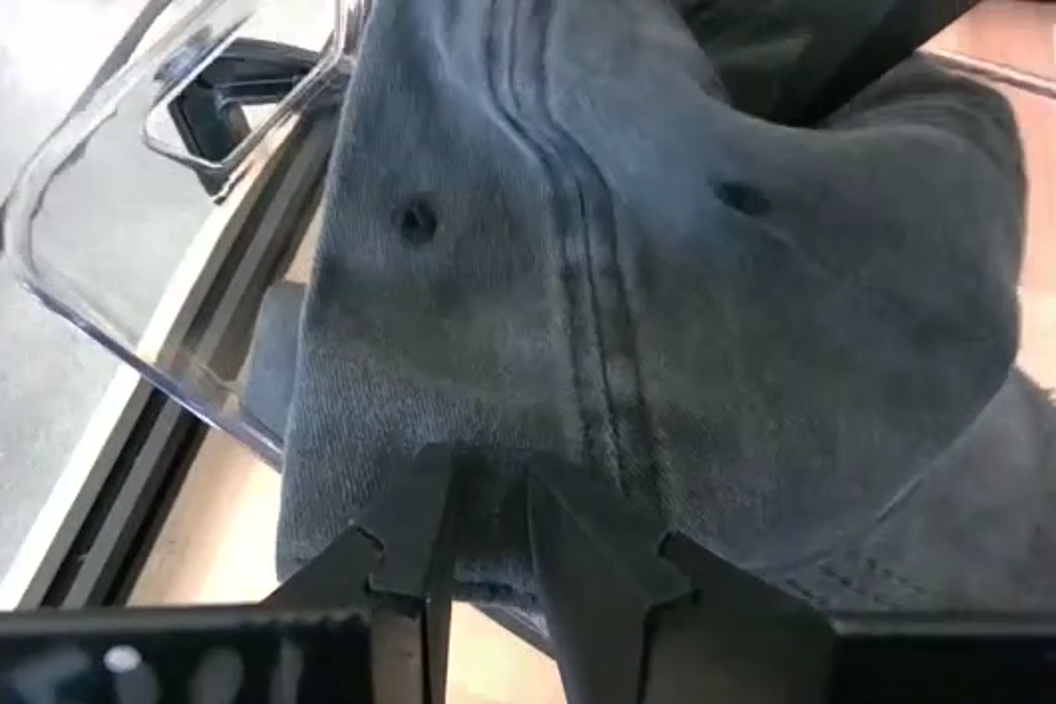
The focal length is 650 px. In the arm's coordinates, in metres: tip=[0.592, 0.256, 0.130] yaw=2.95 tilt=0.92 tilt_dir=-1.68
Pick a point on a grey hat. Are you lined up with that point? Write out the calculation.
Grey hat: at (635, 261)
Spot straight below the gripper: (500, 476)
Gap right in the picture ≈ 0.025 m
Gap up in the picture ≈ 0.029 m
Picture right, in the arm's axes = (cos(yaw), sin(yaw)) = (cos(2.95), sin(2.95)) = (-0.982, 0.190)
Picture up, in the arm's axes = (-sin(yaw), cos(yaw)) = (-0.190, -0.982)
Move = gap right × picture right + gap up × picture up = 0.025 × (-0.982, 0.190) + 0.029 × (-0.190, -0.982) = (-0.030, -0.024) m
New position = tip + move = (0.592, 0.256) + (-0.030, -0.024) = (0.562, 0.232) m
Length of the move = √((-0.030)² + (-0.024)²) = 0.038 m
Lined up (within 0.02 m)? 0.038 ≥ 0.02, so no
